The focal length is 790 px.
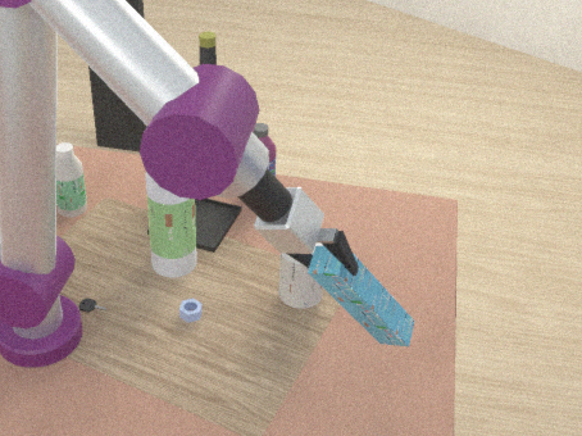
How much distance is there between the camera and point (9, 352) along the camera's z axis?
1.112m

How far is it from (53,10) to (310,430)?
637 millimetres

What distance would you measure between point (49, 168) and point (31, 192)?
0.038 meters

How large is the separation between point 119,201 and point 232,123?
2.493ft

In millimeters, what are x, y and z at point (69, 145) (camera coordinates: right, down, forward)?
(-388, -126, 1353)

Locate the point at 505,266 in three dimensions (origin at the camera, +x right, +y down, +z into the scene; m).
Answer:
(0.626, 0.139, 2.390)

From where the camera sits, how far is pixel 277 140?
2883mm

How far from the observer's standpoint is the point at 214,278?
1.299 m

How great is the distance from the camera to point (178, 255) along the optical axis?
127.0cm

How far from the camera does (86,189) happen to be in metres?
1.479

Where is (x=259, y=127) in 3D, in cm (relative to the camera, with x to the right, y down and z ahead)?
(-5.6, -16.2, 140.6)

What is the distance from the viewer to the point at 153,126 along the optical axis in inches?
28.62

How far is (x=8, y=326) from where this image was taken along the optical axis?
44.93 inches

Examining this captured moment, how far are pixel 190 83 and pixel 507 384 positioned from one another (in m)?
1.521

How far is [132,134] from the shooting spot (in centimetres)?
273.4

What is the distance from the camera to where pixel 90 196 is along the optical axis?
4.790 ft
